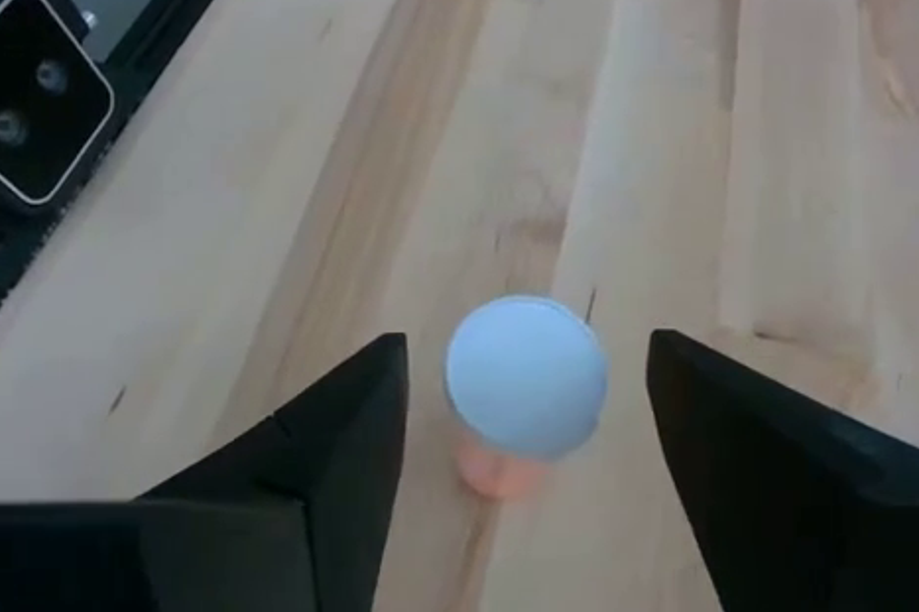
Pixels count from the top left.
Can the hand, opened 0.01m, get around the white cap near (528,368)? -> no
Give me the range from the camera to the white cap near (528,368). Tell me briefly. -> Around 0.102m.
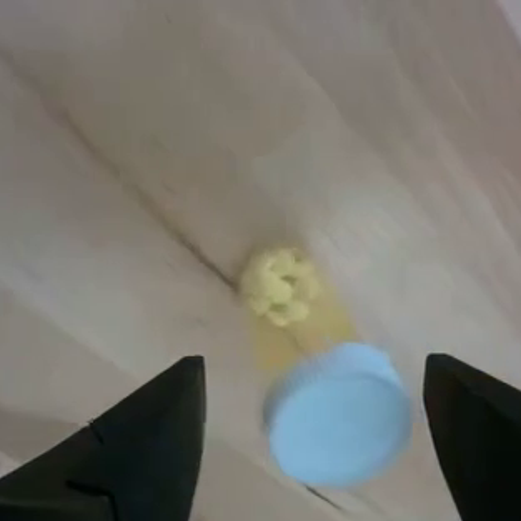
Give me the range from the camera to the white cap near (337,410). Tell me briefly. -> Around 0.092m.
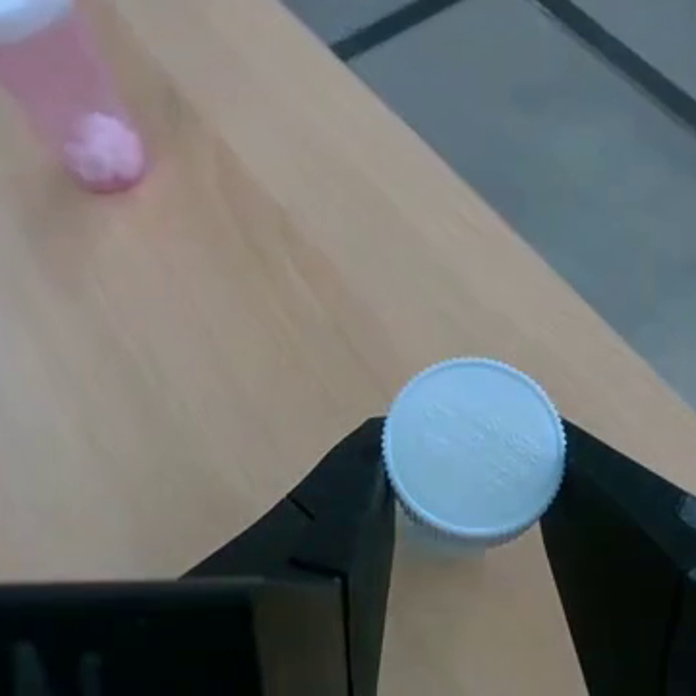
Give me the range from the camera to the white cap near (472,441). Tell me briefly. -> Around 0.091m.
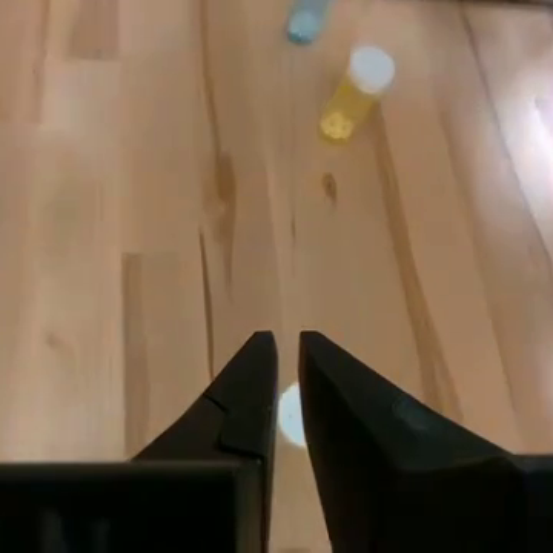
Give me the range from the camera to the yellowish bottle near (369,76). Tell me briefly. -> Around 0.273m.
